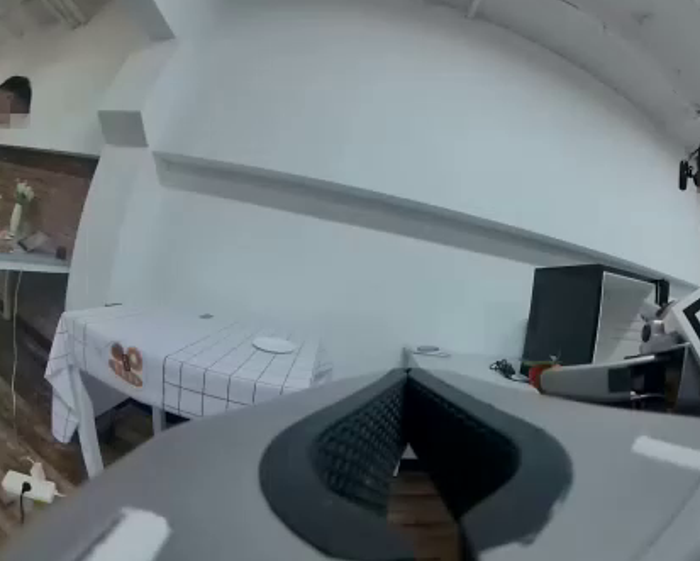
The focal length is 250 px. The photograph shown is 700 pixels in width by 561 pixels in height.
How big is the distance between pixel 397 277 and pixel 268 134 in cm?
95.9

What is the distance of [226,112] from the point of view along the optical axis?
1.150 metres

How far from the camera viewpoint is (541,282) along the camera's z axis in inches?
33.55

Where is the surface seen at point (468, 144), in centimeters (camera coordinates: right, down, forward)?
(60.8, -72.2, 113.3)

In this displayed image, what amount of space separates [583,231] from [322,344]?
5.385ft

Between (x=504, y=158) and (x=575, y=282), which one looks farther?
(x=504, y=158)

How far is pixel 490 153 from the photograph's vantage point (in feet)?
3.708

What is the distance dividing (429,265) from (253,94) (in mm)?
1311

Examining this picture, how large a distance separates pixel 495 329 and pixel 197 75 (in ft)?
7.405

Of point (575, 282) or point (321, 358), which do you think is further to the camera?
point (321, 358)

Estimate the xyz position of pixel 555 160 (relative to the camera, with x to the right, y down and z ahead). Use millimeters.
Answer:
(1229, -728, 1126)

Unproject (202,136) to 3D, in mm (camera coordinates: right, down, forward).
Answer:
(-786, -698, 1150)

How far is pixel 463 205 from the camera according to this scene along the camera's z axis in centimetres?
113.0

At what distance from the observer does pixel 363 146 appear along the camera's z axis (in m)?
1.139

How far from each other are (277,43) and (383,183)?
111.4 centimetres

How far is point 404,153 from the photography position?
113.6 cm

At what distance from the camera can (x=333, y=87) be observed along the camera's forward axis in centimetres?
114.5

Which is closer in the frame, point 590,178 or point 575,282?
point 575,282

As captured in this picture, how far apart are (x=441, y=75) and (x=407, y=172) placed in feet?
2.316

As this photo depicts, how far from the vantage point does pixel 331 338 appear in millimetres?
1288

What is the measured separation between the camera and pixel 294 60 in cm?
114.9
